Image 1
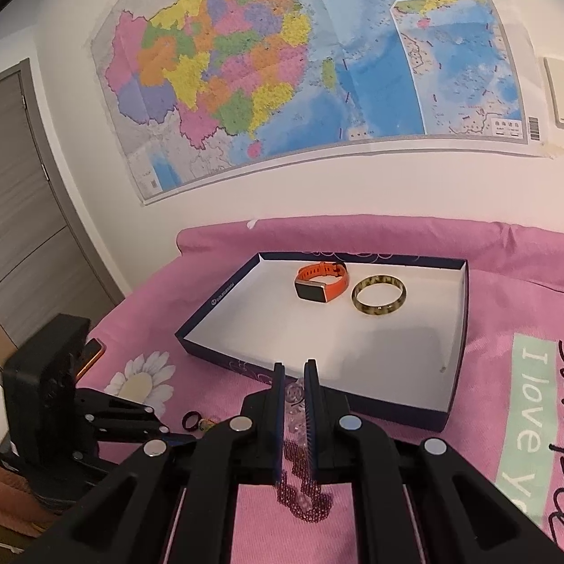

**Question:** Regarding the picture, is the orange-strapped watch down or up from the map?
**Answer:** Down

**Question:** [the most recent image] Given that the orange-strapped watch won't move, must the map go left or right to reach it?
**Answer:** Right

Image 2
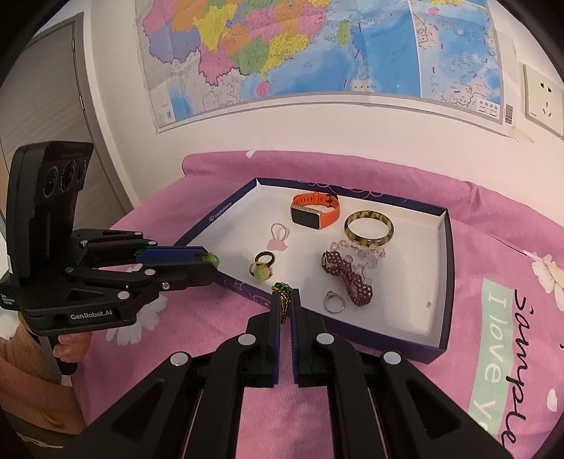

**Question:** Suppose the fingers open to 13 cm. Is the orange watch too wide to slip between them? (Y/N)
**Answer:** N

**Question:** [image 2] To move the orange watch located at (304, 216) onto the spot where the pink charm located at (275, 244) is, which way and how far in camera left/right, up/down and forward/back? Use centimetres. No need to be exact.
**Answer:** Left 4 cm, down 4 cm and back 1 cm

